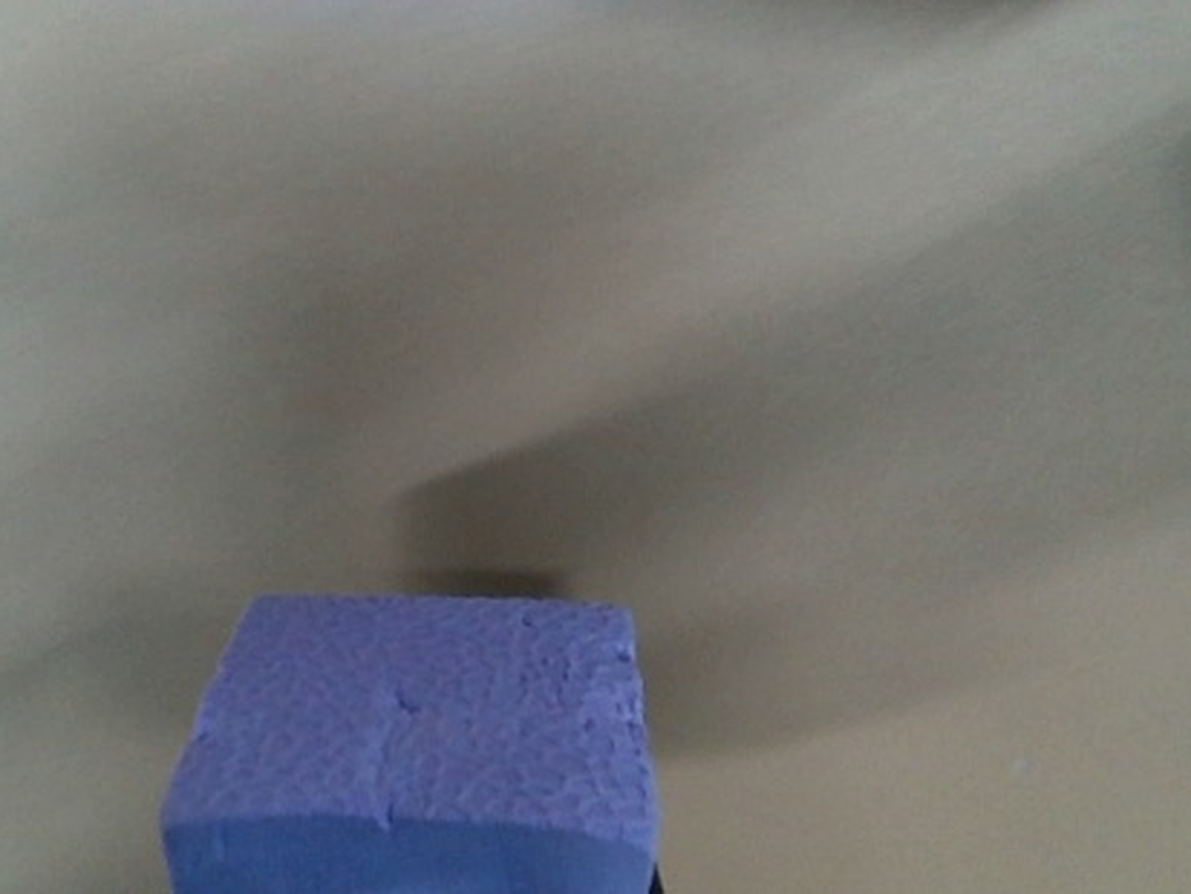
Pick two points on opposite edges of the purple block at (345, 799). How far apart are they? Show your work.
Actual span ≈ 5.9 cm
Edge pixels: (167, 862), (638, 697)
Span in the image = √((638 - 167)² + (862 - 697)²) = 499 px
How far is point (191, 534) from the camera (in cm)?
19.9
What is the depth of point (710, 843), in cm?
22.7
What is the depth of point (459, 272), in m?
0.178
